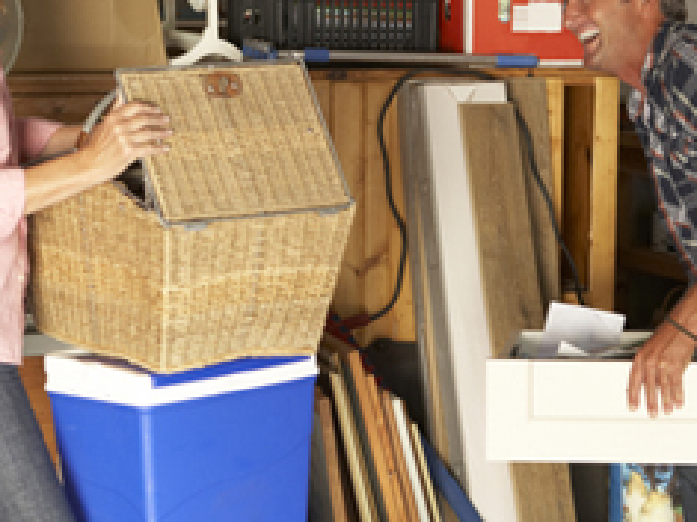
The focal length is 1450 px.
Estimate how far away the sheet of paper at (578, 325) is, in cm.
252.1
